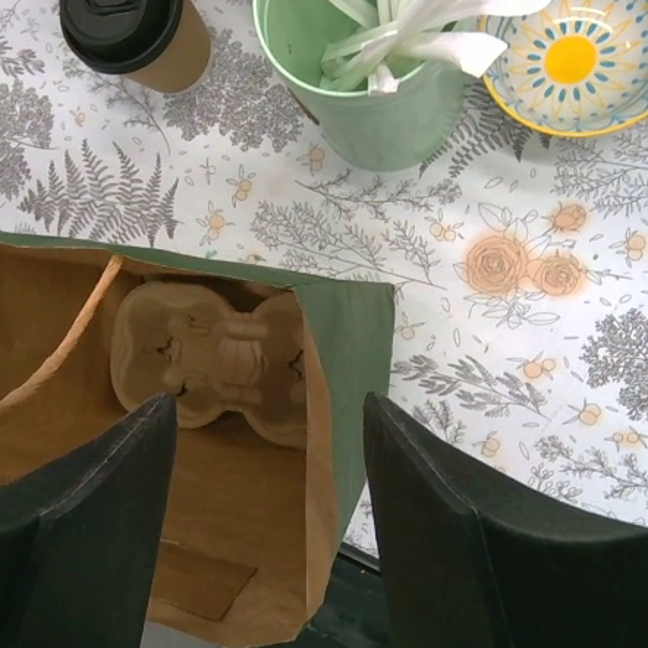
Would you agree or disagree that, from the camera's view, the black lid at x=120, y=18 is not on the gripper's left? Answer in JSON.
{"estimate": "disagree"}
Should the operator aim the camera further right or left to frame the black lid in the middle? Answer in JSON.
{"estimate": "left"}
